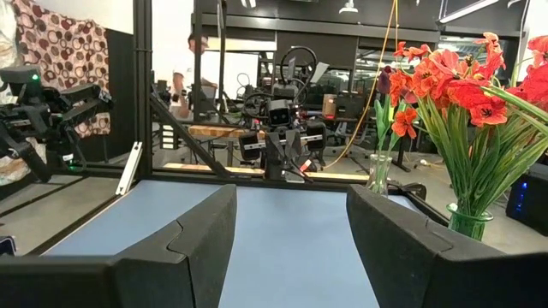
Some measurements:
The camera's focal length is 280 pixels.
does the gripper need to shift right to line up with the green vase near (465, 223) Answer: Yes.
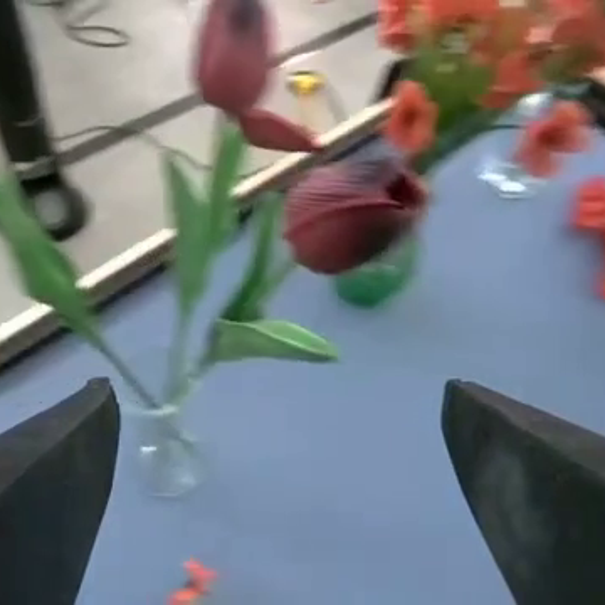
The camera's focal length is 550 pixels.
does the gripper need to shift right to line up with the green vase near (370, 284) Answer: Yes.
